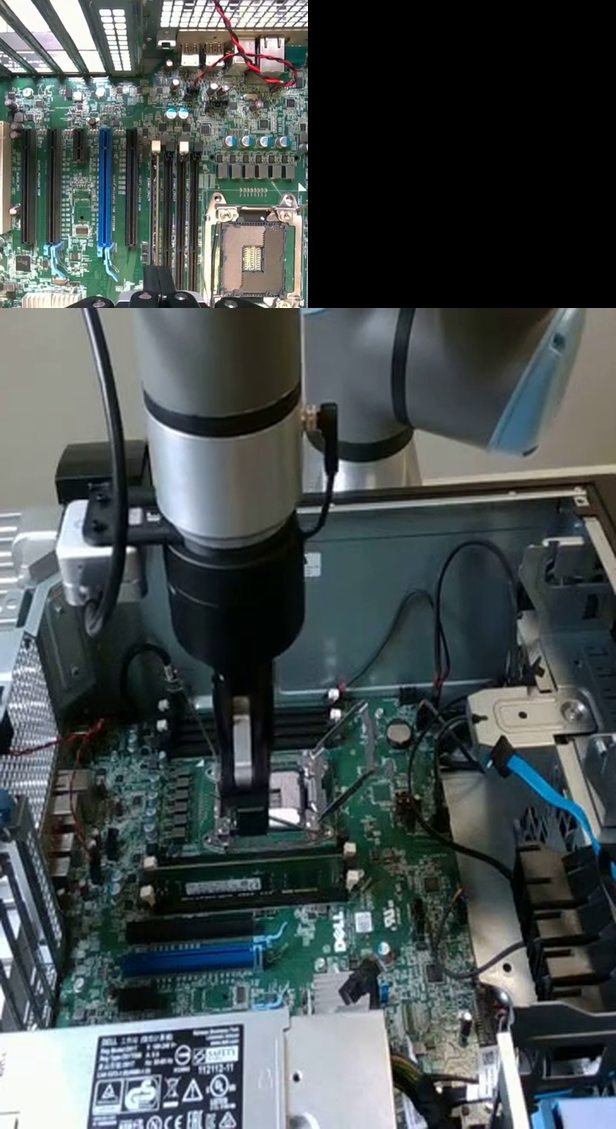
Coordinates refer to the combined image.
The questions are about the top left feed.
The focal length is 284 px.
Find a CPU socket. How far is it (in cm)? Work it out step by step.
Position in the image: (255, 258)
Edge pixels: (204, 248), (301, 250)
Apparent size = √((301 − 204)² + (250 − 248)²) = 97 px
Physical size ≈ 7.7 cm
Depth = focal length × physical size ÷ apparent size = 284 × 7.7 ÷ 97 = 22.5 cm
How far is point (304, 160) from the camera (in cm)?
22.1
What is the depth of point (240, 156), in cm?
22.2
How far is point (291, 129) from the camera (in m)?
0.22
